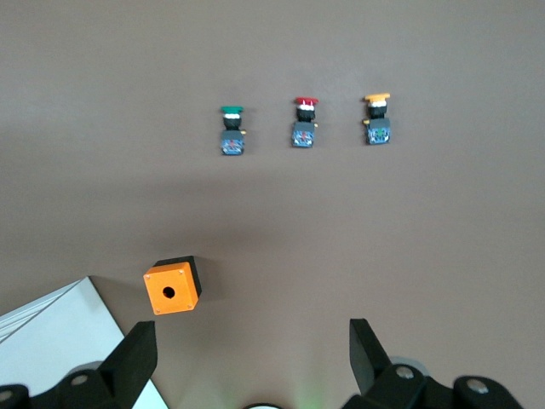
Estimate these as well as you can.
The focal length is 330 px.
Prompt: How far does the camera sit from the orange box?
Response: 0.566 m

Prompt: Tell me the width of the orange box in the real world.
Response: 0.090 m

